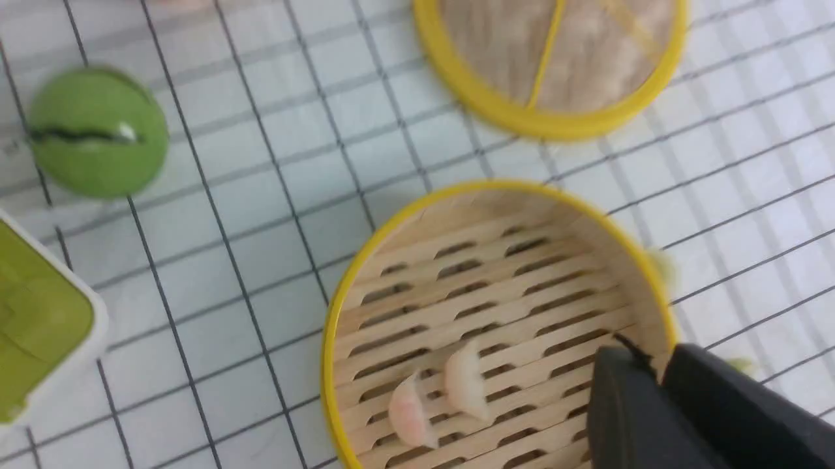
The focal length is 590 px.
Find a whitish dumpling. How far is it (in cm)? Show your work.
Position in the image: (407, 414)
Edge pixels: (400, 384), (418, 446)
Apparent size = sqrt((418 - 400)^2 + (446 - 384)^2) = 65 px
Actual size: about 4.0 cm
Depth = focal length * actual size / apparent size = 590 * 4.0 / 65 = 36.3 cm
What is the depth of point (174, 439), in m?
0.377
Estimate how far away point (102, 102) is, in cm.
33.8
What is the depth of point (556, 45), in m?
0.450
